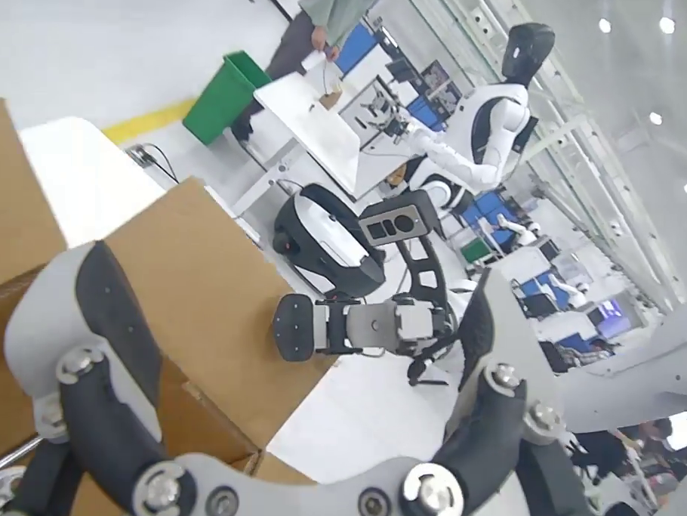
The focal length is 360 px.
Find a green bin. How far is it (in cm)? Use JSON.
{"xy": [239, 75], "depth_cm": 178.4}
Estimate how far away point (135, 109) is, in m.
1.83
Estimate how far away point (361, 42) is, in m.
5.47
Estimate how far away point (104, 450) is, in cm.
6.6
